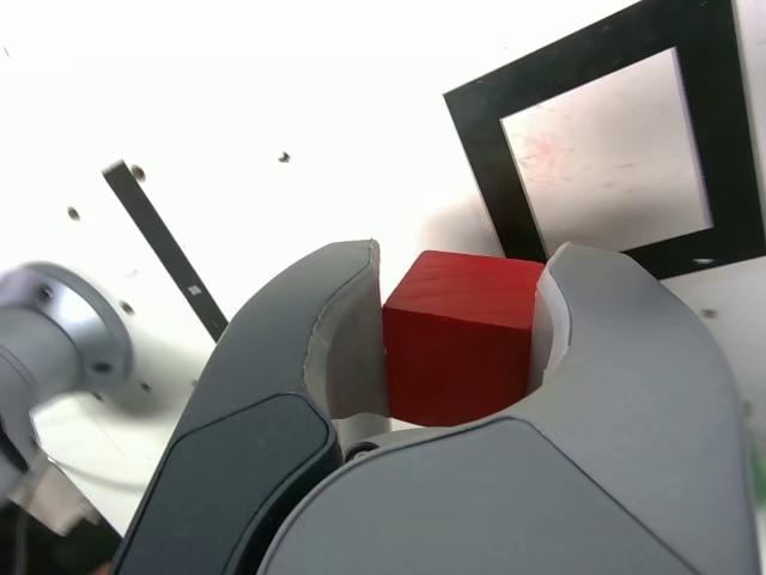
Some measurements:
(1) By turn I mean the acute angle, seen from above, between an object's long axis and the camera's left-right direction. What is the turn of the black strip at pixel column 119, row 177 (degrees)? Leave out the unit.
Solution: 63
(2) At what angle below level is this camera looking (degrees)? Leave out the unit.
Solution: 57
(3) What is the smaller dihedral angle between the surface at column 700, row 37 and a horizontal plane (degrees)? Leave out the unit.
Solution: 0
